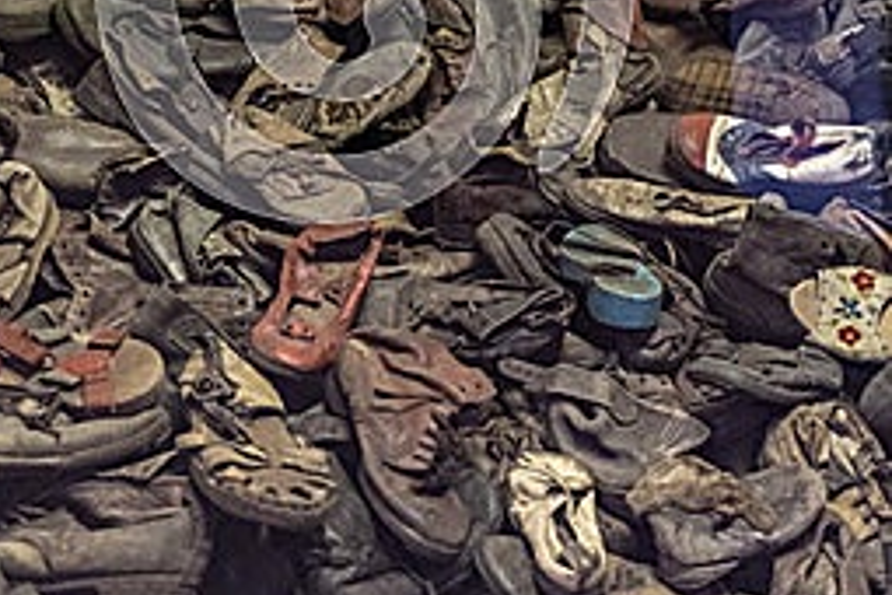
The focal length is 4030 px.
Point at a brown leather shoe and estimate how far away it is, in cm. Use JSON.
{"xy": [411, 432], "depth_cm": 404.9}
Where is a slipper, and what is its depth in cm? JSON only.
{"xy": [64, 372], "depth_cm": 408.3}
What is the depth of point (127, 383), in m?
4.062
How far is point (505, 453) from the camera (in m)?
4.051
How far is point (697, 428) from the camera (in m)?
4.097
